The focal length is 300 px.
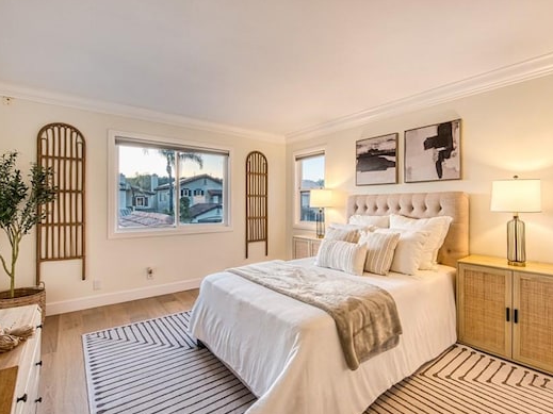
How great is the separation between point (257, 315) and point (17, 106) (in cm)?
356

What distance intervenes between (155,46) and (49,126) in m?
2.06

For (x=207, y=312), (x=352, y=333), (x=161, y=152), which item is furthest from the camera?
(x=161, y=152)

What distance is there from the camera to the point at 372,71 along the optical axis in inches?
107

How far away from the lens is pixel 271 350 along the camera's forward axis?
1781 millimetres

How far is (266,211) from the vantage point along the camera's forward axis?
531cm

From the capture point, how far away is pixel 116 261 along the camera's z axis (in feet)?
13.3

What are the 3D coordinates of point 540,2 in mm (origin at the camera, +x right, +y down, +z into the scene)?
(1633, -1262, 1698)

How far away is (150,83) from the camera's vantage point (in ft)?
10.5

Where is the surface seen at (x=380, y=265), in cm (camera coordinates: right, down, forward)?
(93, 52, 258)

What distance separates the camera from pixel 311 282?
2.35 metres

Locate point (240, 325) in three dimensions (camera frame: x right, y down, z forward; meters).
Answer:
(-0.24, 0.82, 2.11)

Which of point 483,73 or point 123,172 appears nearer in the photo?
point 483,73

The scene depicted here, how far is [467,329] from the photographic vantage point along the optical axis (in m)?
2.53

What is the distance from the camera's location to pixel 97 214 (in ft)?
12.9

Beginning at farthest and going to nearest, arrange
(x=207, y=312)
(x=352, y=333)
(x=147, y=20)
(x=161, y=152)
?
(x=161, y=152)
(x=207, y=312)
(x=147, y=20)
(x=352, y=333)

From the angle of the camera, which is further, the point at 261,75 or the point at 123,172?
the point at 123,172

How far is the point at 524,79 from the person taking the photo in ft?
8.20

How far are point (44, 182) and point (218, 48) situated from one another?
8.40 ft

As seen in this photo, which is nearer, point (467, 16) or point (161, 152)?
point (467, 16)

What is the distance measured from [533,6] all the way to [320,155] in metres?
3.25

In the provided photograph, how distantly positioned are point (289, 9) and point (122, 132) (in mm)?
2996

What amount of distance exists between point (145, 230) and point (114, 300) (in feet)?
3.11
